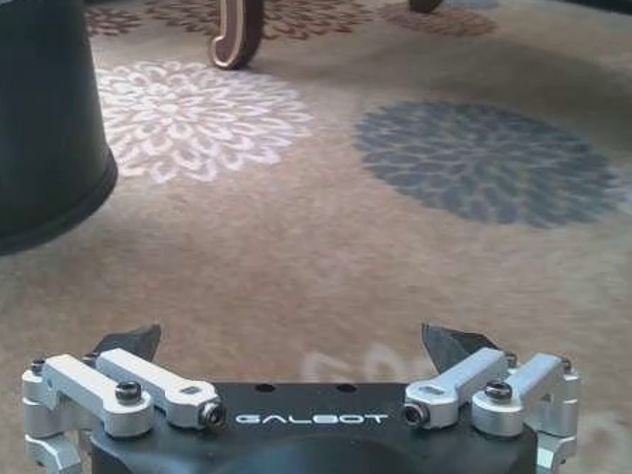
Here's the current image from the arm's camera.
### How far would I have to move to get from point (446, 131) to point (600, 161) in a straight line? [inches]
8.6 in

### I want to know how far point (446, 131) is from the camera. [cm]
86.7 cm

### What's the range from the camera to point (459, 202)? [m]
0.702 m

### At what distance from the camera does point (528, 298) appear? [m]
0.568 m

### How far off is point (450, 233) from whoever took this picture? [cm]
64.6 cm

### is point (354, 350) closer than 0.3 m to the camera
no

